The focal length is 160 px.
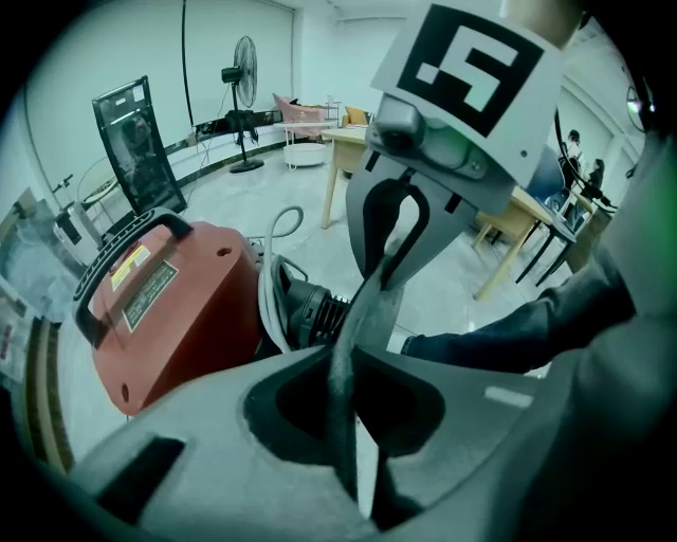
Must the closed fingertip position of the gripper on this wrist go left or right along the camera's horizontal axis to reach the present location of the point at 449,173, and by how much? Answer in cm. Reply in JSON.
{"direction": "right", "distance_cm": 6.3}

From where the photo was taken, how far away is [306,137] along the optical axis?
8.237 feet

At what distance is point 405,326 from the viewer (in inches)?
20.68

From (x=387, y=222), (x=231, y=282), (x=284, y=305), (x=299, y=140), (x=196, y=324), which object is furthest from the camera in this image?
(x=299, y=140)

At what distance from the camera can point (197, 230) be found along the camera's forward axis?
129 millimetres

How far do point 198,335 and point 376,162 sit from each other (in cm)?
16.7

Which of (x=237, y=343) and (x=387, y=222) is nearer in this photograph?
(x=237, y=343)

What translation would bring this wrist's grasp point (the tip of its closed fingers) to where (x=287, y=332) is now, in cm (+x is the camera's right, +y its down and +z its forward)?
(-5.2, 0.2, 1.6)

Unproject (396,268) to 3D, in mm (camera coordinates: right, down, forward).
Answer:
(49, 1, 133)

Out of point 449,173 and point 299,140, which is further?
point 299,140

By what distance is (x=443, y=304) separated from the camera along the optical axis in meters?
0.584

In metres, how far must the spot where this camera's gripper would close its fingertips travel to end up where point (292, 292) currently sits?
0.065

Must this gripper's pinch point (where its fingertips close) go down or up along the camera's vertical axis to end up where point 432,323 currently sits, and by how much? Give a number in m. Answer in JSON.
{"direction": "down", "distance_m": 0.159}

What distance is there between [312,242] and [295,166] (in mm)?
1216

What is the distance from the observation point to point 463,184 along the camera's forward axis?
0.079 m

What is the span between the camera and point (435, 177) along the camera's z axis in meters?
0.088

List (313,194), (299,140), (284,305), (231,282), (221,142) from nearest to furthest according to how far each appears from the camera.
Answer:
(231,282) → (284,305) → (313,194) → (221,142) → (299,140)

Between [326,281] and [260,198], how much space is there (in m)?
0.865

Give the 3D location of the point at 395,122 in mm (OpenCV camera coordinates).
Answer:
(33, -84, 70)

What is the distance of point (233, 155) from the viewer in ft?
5.494

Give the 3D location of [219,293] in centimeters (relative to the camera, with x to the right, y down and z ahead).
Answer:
(-7.6, 1.7, 8.7)

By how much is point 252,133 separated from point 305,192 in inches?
67.94

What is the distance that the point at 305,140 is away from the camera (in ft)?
8.254

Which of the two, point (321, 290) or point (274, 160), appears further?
point (274, 160)

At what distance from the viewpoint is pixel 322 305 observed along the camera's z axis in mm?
136

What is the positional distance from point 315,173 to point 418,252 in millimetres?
1604

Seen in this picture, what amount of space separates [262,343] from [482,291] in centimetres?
83.2
